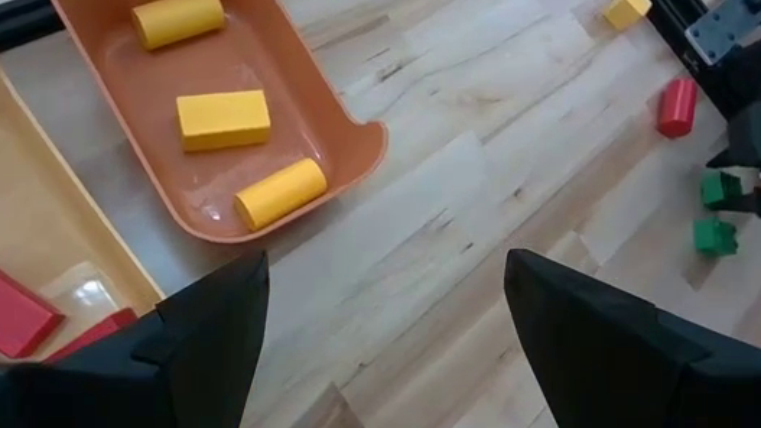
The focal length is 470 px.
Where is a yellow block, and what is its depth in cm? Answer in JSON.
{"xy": [295, 185], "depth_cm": 32.4}
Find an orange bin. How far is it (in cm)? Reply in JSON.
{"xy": [253, 55], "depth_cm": 37.0}
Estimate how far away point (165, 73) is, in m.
0.346
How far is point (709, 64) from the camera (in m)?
0.538
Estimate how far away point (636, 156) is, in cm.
48.7
